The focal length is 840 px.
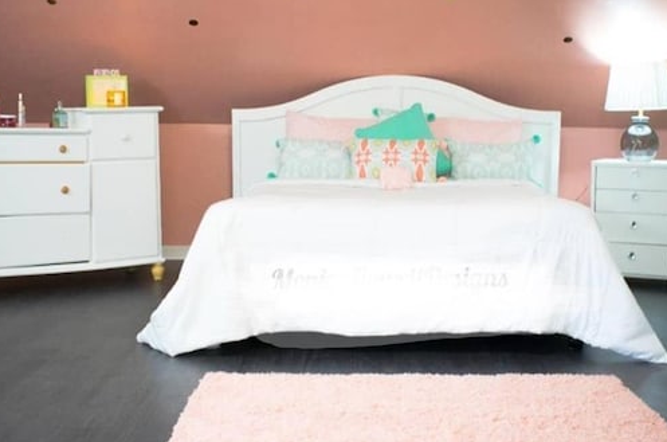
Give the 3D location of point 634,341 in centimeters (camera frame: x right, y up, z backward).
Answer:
(109, -44, -304)

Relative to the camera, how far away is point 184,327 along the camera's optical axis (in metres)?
3.13

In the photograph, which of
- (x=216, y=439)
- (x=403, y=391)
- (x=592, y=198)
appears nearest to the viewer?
(x=216, y=439)

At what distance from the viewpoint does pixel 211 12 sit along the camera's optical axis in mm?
4664

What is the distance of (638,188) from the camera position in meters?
4.57

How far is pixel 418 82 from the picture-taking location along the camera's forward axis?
493 centimetres

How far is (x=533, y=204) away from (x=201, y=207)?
268 centimetres

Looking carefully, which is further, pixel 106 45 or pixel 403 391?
pixel 106 45

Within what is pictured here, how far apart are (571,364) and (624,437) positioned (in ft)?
2.53

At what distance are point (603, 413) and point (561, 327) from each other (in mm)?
678

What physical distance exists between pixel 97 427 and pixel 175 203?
3076mm

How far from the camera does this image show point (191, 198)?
17.5ft

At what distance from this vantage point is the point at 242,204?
10.5ft

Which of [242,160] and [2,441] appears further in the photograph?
[242,160]

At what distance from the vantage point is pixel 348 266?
3156 millimetres

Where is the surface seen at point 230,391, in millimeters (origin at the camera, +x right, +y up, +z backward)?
(-330, -544, -2678)

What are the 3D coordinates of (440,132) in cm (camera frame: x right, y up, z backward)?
(63, 52, -488)

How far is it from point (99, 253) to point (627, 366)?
280 centimetres

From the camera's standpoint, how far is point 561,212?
3157mm

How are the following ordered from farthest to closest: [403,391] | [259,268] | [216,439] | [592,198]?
[592,198], [259,268], [403,391], [216,439]

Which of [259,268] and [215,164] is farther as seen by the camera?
[215,164]

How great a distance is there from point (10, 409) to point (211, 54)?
110 inches

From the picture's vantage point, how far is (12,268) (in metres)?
4.33
